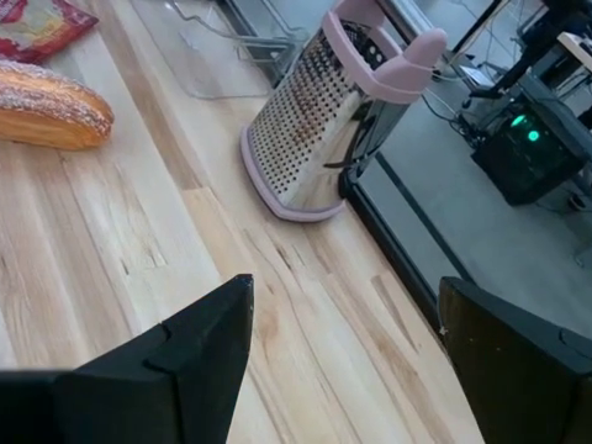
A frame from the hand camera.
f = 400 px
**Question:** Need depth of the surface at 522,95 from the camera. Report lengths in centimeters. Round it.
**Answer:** Approx. 279 centimeters

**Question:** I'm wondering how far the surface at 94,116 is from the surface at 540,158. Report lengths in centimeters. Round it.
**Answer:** Approx. 276 centimeters

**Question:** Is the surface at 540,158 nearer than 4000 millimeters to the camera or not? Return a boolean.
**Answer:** True

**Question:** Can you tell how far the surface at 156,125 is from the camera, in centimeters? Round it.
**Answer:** Approx. 48 centimeters

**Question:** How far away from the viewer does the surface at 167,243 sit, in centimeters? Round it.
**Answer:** Approx. 40 centimeters

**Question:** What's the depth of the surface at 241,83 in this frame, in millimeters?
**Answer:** Approx. 603 millimeters

